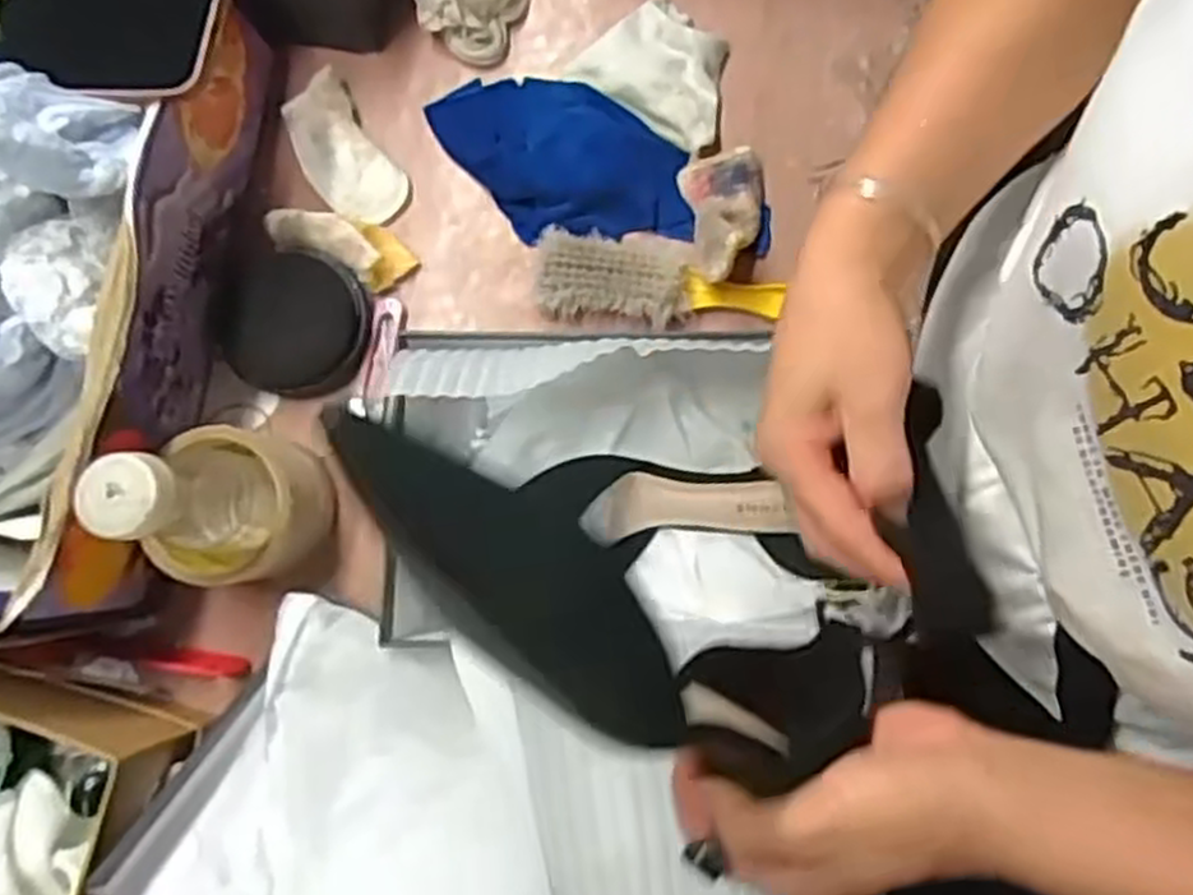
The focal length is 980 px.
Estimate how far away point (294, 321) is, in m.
0.628
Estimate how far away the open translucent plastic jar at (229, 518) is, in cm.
59.4
